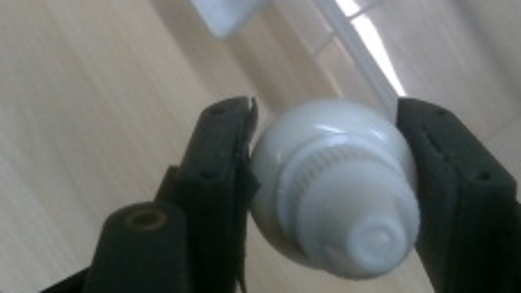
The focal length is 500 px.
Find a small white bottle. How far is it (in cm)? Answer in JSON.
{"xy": [334, 204], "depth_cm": 7.5}
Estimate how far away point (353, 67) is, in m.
0.274
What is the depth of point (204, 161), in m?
0.081
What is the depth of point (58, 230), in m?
0.259
